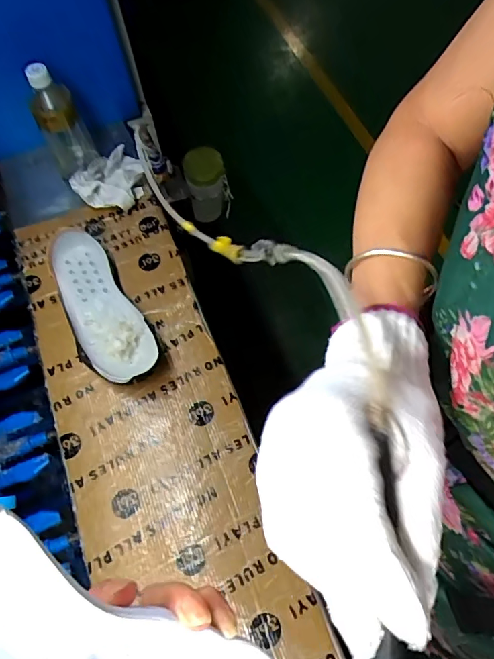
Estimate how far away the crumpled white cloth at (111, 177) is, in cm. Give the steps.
Edges: (82, 199), (140, 161)
Physical span ≈ 10.9 cm
Span in pixels = √((140 - 82)² + (199 - 161)²) = 69 px
Focal length ≈ 470 px
Distance from the camera = focal length × physical span / span in pixels = 470 × 10.9 / 69 = 74.2 cm
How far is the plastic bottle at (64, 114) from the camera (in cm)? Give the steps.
Edges: (30, 63), (83, 169)
Physical span ≈ 17.2 cm
Span in pixels = √((83 - 30)² + (169 - 63)²) = 119 px
Distance from the camera = focal length × physical span / span in pixels = 470 × 17.2 / 119 = 67.9 cm
